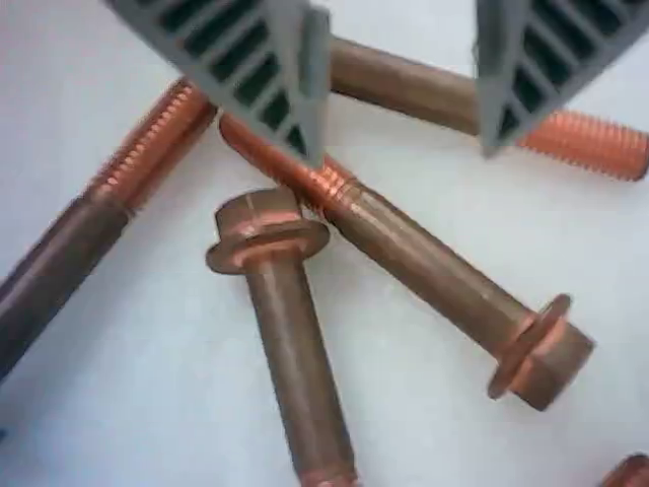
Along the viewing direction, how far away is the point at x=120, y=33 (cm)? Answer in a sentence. In this image, the depth of the point at x=120, y=33 is roughly 16 centimetres.
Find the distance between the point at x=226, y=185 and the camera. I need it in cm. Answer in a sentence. Judging by eye, the point at x=226, y=185 is 17 centimetres from the camera.
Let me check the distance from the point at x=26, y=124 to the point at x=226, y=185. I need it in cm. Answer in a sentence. From the point at x=26, y=124 to the point at x=226, y=185 it is 7 centimetres.
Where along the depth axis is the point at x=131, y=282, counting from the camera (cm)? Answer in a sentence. The camera sees the point at x=131, y=282 at a depth of 17 centimetres.
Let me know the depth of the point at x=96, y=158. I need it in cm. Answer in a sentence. The photo places the point at x=96, y=158 at a depth of 17 centimetres.
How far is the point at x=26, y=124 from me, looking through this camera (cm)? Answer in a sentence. From where the picture was taken, the point at x=26, y=124 is about 16 centimetres away.
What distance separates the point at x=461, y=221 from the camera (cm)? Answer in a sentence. The distance between the lens and the point at x=461, y=221 is 17 centimetres.
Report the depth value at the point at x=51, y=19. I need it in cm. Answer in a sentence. Judging by eye, the point at x=51, y=19 is 15 centimetres from the camera.
